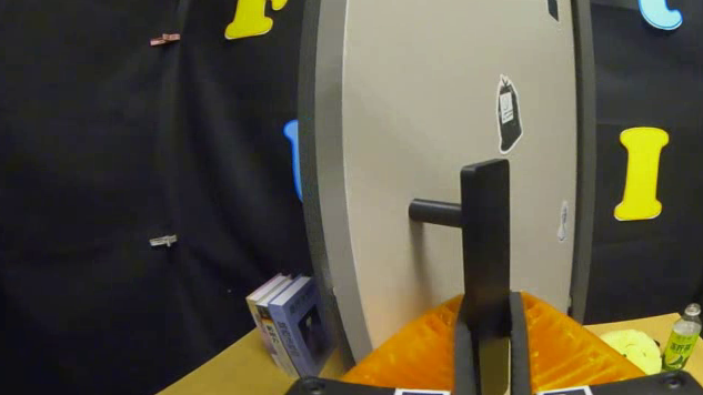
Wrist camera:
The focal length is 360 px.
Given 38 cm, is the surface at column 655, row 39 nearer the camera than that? No.
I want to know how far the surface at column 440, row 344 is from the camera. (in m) Maybe 0.110 m.
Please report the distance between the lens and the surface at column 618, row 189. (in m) 0.919 m, roughly.
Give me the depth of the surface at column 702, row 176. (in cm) 80.0 cm, roughly.
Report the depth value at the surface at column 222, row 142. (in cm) About 102.8 cm.
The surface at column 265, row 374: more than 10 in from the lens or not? Yes.
